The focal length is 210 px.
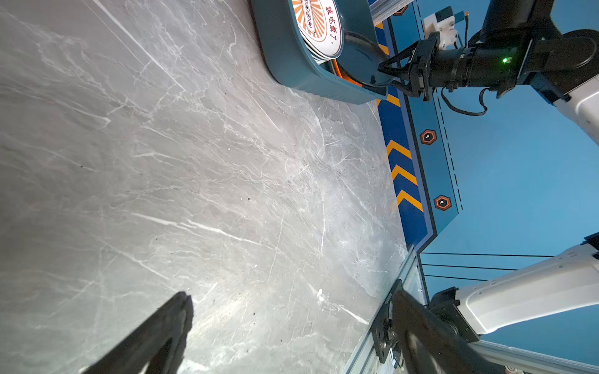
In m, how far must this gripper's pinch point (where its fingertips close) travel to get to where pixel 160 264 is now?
0.12

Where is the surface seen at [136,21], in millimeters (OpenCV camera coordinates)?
(-133, -130, 179)

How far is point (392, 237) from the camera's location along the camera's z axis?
1.874ft

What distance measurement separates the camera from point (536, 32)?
287 mm

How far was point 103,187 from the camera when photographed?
0.15 meters

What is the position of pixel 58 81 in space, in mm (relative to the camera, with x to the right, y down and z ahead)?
(-154, -63, 138)

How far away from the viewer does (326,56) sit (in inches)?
12.65

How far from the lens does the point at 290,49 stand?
0.25 metres

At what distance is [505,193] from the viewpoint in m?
0.57

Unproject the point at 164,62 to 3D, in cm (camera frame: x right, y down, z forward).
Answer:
(-11.6, -10.3, 19.1)

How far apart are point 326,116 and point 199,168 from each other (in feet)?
0.90

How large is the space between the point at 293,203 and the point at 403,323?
0.21m

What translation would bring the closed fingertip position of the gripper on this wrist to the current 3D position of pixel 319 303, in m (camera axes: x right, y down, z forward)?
(0.040, 0.109, 0.205)

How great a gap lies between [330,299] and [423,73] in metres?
0.39

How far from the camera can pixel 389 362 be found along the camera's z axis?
0.44 metres

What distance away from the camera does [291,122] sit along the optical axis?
1.040ft

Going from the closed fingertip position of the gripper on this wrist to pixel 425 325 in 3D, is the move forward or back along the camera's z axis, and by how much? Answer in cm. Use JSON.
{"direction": "back", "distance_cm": 1.8}

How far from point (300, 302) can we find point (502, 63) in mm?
433

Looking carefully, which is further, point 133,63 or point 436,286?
point 436,286

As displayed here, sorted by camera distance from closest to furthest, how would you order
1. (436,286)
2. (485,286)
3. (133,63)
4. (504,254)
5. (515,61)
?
(133,63), (515,61), (485,286), (504,254), (436,286)

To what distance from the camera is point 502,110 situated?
1.813 feet

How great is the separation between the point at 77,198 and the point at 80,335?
3.13 inches

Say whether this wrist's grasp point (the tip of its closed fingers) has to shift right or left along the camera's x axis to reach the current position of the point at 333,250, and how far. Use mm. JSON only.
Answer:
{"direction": "right", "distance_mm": 70}

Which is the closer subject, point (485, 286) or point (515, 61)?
point (515, 61)

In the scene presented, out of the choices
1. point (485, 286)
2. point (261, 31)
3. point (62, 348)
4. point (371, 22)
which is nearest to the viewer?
point (62, 348)

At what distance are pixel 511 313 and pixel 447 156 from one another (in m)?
0.43

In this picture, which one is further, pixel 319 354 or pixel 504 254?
pixel 504 254
